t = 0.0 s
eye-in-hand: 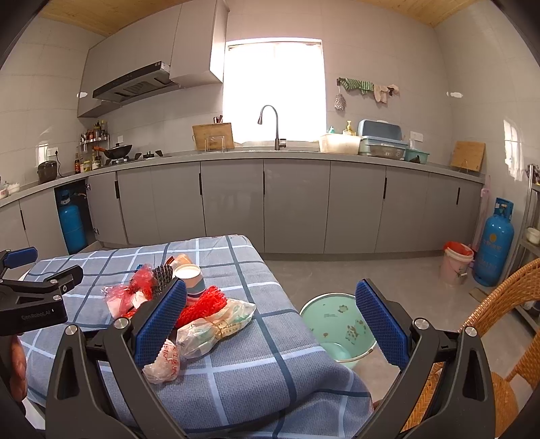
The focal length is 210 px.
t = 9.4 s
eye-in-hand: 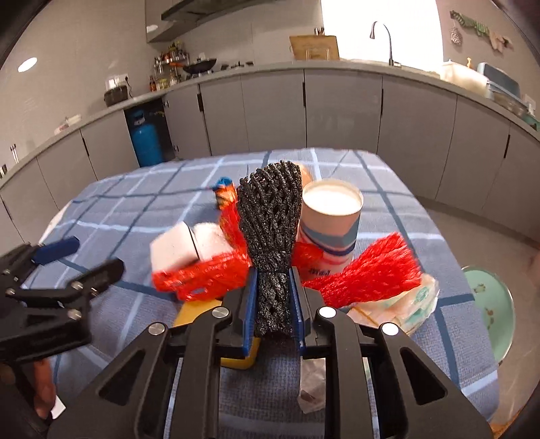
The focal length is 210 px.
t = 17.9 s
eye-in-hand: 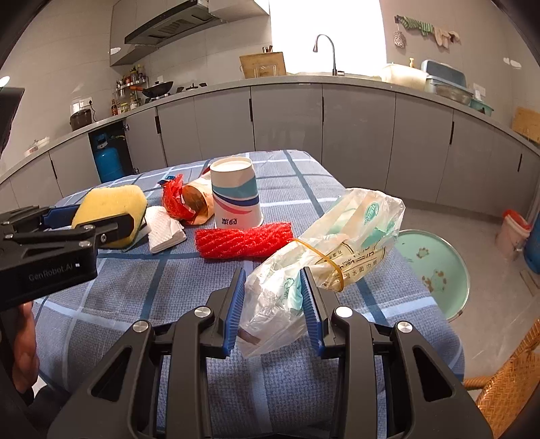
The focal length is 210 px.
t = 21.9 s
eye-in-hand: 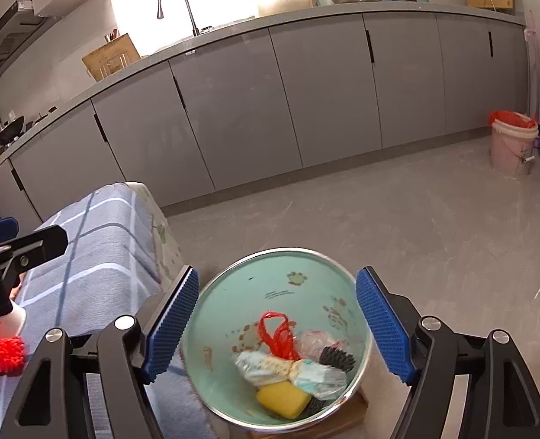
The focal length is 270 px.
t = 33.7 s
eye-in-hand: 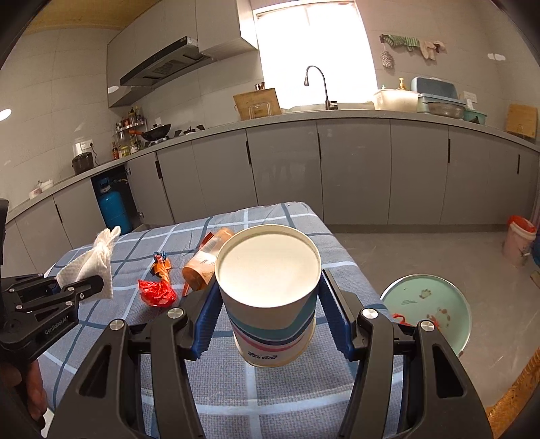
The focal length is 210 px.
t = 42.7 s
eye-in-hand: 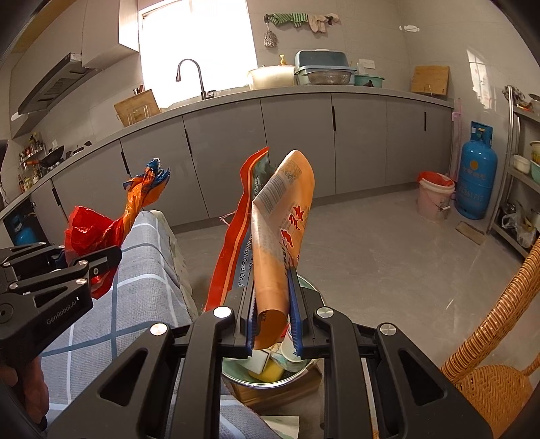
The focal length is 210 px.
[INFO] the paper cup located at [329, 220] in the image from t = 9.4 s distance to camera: 0.15m
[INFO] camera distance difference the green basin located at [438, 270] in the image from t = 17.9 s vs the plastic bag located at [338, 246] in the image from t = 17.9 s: 0.22m
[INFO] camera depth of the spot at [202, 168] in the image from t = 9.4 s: 0.43m
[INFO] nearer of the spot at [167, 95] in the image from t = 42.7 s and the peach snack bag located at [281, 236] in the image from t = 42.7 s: the peach snack bag located at [281, 236] in the image from t = 42.7 s
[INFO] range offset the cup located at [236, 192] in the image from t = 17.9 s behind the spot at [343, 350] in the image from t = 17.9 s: 0.17m
